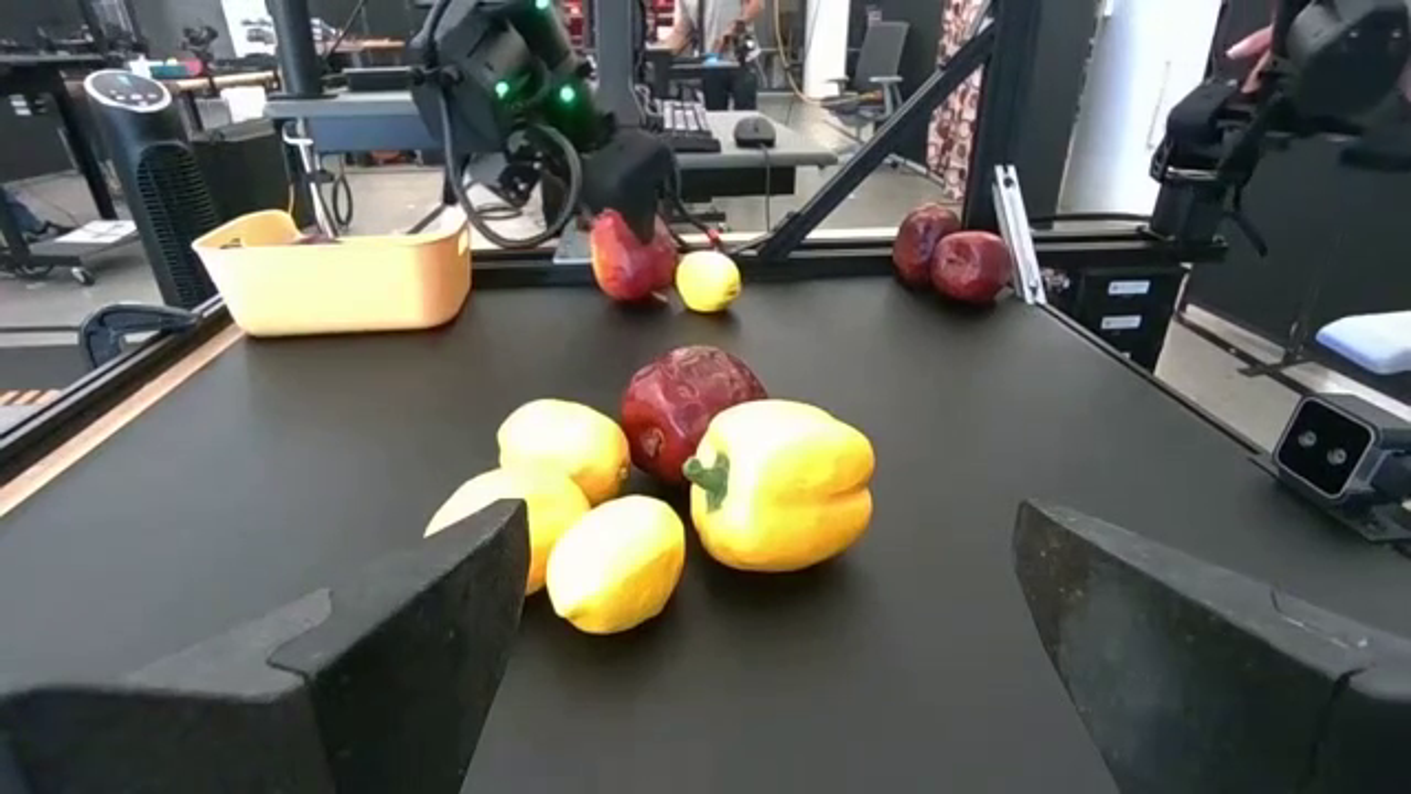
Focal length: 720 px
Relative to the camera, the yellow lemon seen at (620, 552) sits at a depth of 11.4 inches.
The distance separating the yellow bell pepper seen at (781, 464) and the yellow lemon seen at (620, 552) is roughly 3.0 inches.
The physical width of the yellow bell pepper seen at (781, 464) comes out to 3.0 inches.
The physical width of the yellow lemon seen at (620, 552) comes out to 2.4 inches.
